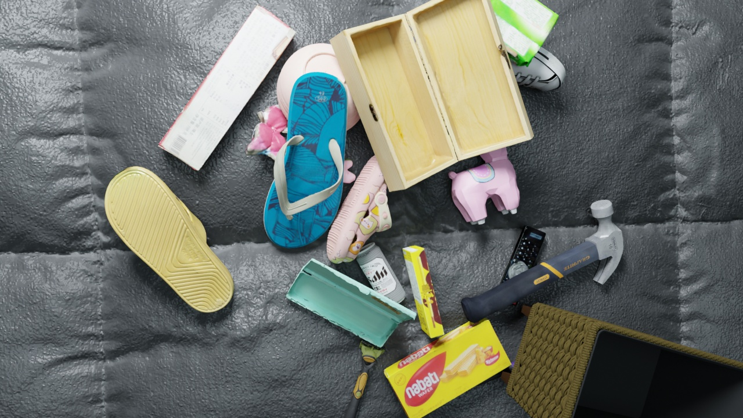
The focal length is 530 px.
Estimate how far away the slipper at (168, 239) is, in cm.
83.4
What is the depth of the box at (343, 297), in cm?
85.8
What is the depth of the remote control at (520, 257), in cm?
93.8
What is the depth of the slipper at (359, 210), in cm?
87.0
